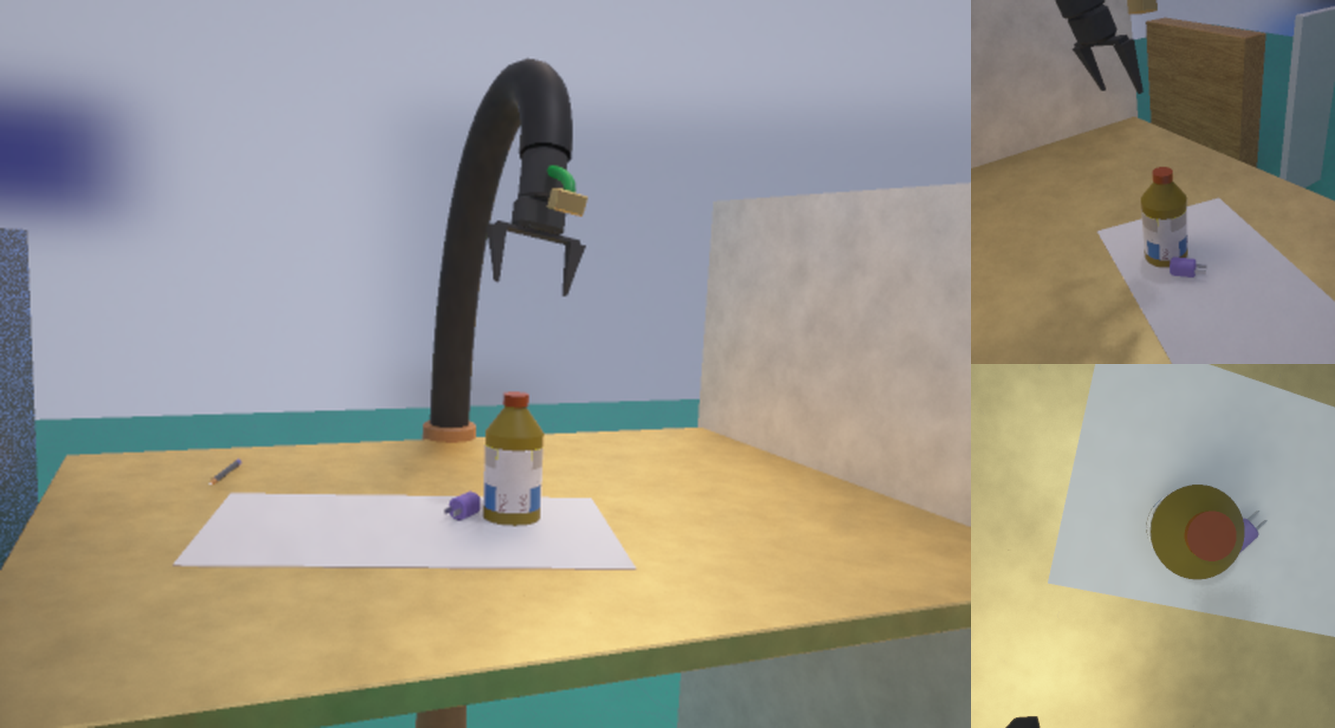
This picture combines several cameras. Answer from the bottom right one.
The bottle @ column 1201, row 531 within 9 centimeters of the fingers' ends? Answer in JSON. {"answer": false}
